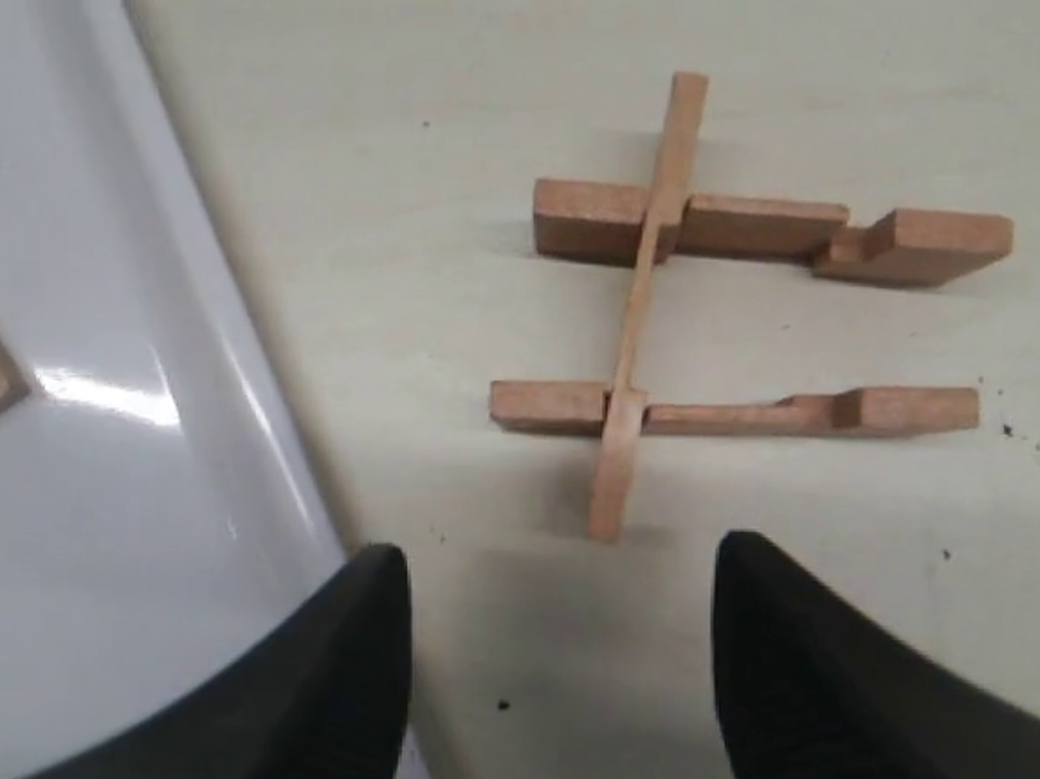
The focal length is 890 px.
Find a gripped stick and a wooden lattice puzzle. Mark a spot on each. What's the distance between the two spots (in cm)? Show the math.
Gripped stick: pixel (687, 91), depth ≈ 14.5 cm
Wooden lattice puzzle: pixel (611, 224), depth ≈ 14.8 cm
Difference across the image ≈ 2.4 cm
Depth difference = 14.8 − 14.5 = 0.3 cm
Total distance = √(difference across the image² + depth difference²) = √(2.4² + 0.3²) = 2.4 cm
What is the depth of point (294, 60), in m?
0.175
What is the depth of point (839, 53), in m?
0.172
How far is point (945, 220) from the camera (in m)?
0.142
